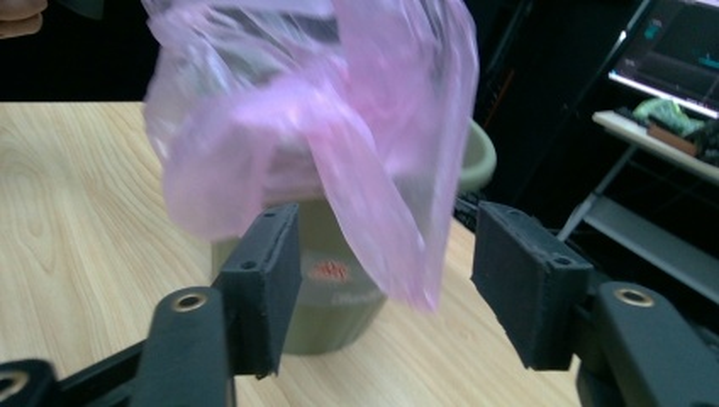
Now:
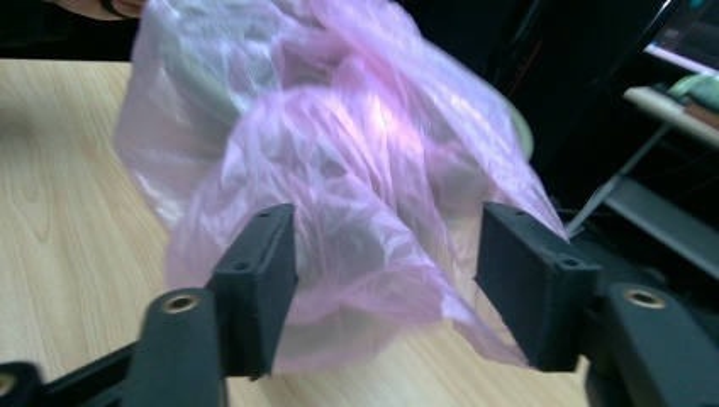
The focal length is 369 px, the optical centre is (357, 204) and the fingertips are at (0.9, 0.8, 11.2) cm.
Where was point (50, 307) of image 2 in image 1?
[58, 336]
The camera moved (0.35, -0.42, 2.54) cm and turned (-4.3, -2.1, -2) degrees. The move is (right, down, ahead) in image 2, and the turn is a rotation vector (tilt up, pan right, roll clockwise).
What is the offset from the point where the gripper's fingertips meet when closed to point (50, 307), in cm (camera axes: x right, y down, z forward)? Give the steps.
Match in image 1: (58, 336)
Lens distortion: small
Corrected for the turn = (58, 336) rotated by (4.3, 2.1, 2) degrees = (82, 293)
Parallax in x = 82 - 50 = 32 px
Pixels from centre = 82 - 357 = -275 px
Depth = (focal length × move right - pixels from centre × move ahead) / parallax = (369 × 0.35 - (-275) × 2.54) / 32 = (129.15 - (-698.5)) / 32 = 827.65 / 32 = 25.9 cm
Right of the camera ≈ -21.9 cm
Down from the camera ≈ 7.3 cm
From the fingertips = (right, down, depth) - fingertips = (-21.9, 7.3, 25.9) - (0.9, 0.8, 11.2) = (-22.8, 6.5, 14.7) cm
Between the fingers? no
